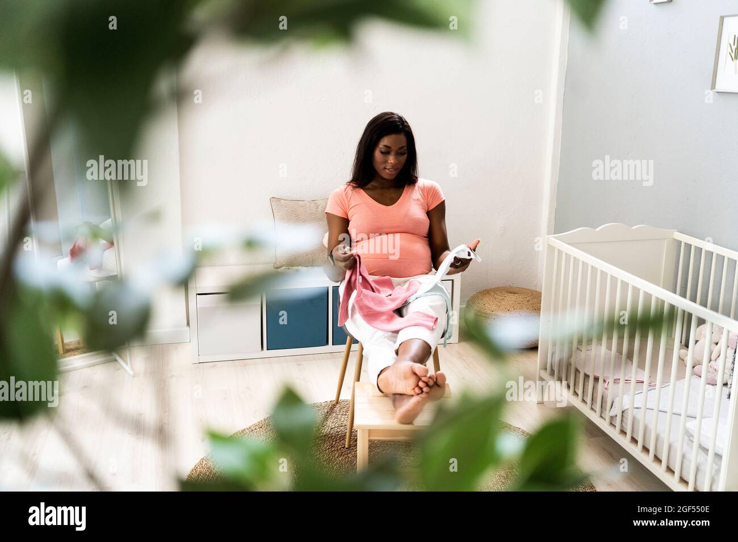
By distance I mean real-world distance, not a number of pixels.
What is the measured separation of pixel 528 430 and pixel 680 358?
224 centimetres

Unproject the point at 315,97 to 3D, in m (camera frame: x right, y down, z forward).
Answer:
(-0.24, -0.77, 2.90)

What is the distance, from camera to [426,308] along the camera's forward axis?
2.01 meters

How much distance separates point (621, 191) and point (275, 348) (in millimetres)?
1630

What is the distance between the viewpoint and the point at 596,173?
9.61ft

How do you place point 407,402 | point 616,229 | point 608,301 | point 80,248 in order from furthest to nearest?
point 616,229
point 608,301
point 407,402
point 80,248

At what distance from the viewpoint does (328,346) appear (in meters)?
2.87

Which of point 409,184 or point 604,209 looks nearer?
point 409,184

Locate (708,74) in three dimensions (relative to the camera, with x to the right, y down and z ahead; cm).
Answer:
(119, -69, 229)

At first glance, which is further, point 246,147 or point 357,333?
point 246,147

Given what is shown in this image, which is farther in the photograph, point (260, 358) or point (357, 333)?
point (260, 358)

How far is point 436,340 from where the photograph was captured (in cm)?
198

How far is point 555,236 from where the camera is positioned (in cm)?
246

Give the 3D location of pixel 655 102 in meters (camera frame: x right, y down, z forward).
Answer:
(1.09, -0.64, 2.47)

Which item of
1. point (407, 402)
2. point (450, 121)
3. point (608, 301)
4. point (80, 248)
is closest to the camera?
point (80, 248)

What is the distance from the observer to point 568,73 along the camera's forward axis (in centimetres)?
30

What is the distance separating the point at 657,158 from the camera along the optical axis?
8.34 ft

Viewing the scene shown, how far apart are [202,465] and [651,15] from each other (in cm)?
251

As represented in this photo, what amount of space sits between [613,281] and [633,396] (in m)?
0.88

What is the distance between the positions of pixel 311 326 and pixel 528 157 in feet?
4.47

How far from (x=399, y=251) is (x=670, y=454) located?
1006 mm

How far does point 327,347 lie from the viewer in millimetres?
2863

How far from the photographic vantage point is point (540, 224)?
3.33 metres
